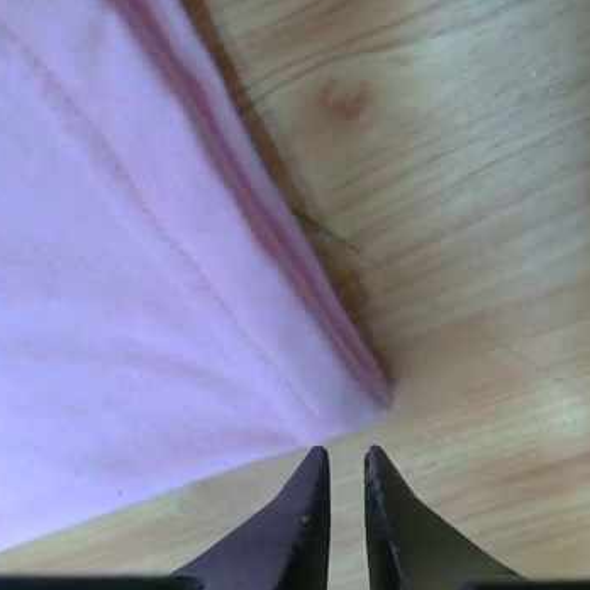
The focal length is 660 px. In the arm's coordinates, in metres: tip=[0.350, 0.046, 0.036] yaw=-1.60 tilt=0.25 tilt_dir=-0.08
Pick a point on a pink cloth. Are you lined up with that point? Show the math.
Pink cloth: pixel (82, 317)
Where the gripper would land: (346, 421)
Gap right in the image ~ -0.059 m
Gap up in the image ~ 0.028 m
Image right, in the arm's axes = (cos(yaw), sin(yaw)) = (cos(-1.60), sin(-1.60)) = (-0.029, -1.000)
Image up, in the arm's axes = (-sin(yaw), cos(yaw)) = (1.000, -0.029)
Move = gap right * image right + gap up * image up = -0.059 * (-0.029, -1.000) + 0.028 * (1.000, -0.029) = (0.030, 0.058) m
Goal = tip + move = (0.350, 0.046) + (0.030, 0.058) = (0.380, 0.104) m
Distance to move = sqrt(0.030**2 + 0.058**2) = 0.065 m
Lined up (within 0.02 m)? 0.065 >= 0.02, so no
